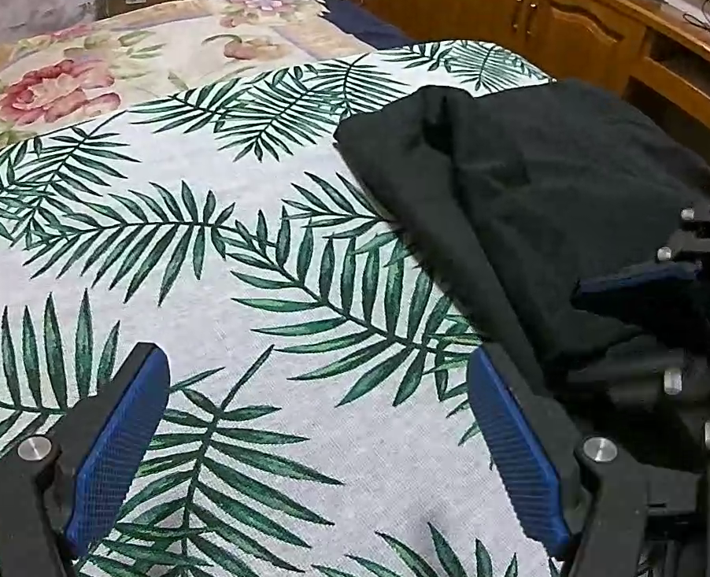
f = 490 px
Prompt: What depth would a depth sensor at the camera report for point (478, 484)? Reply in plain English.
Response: Its depth is about 16.4 cm.

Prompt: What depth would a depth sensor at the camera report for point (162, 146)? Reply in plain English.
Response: Its depth is about 26.0 cm.

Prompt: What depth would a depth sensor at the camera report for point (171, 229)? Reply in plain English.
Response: Its depth is about 22.1 cm.

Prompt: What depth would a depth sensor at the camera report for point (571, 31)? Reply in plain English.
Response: Its depth is about 114.8 cm.

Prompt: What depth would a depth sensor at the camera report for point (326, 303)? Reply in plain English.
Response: Its depth is about 20.7 cm.

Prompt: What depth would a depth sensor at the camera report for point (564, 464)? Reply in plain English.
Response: Its depth is about 7.7 cm.

